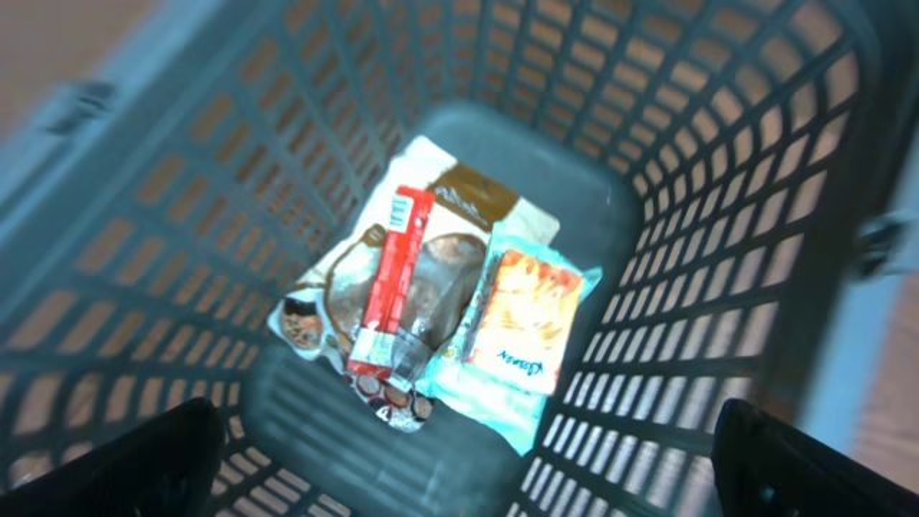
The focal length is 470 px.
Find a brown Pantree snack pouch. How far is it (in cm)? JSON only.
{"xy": [313, 320], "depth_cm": 36.9}
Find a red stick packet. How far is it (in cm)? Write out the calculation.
Pixel: (412, 201)
Edges: (368, 375), (414, 189)
Apparent size = sqrt((414 - 368)^2 + (375 - 189)^2) = 192 px
Actual size: about 15.6 cm
Depth = focal length * actual size / apparent size = 470 * 15.6 / 192 = 38.2 cm
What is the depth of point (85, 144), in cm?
17.1
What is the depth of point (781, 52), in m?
0.264
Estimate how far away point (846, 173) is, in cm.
20.3
